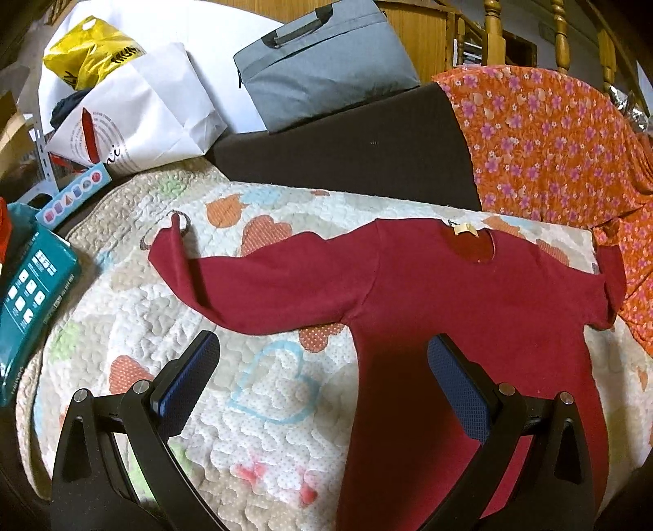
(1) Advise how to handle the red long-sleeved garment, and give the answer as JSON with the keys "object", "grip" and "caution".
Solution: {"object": "red long-sleeved garment", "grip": "pinch a fold of the fabric gently near a shoulder and lift slowly", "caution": "avoid pinching the quilt underneath along with it"}
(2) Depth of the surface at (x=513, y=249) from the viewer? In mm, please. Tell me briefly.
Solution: Close to 338 millimetres.
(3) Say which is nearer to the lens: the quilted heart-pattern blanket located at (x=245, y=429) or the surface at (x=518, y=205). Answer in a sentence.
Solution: The quilted heart-pattern blanket located at (x=245, y=429) is closer.
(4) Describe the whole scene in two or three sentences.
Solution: A dark red long-sleeved garment is laid out on a pale quilted blanket with a heart pattern, with two dark gripper jaws in the foreground. Behind it are a grey bag with a handle, a white paper bag, a yellow plastic packet and an orange floral cloth. A teal box sits at the left edge, and wooden railings are visible at the top right.
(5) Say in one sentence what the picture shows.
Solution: The picture shows a robotic gripper's dark jaws in front of a red long-sleeved garment spread on a patterned quilt, with bags and fabric around it.
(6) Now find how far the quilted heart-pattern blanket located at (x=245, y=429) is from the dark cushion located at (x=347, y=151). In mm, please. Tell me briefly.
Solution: About 497 millimetres apart.
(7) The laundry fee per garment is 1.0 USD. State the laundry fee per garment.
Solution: The laundry fee per garment is 1.0 USD.
